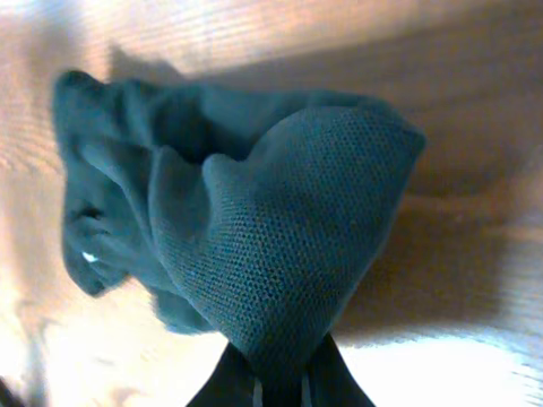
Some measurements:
* **the spot at pixel (401, 75) camera depth:** 6.3 in
* **range to the spot at pixel (507, 76):** 5.3 in
* **lens-to-spot at pixel (316, 127) distance:** 3.9 in
* **depth of the spot at pixel (6, 78):** 19.6 in
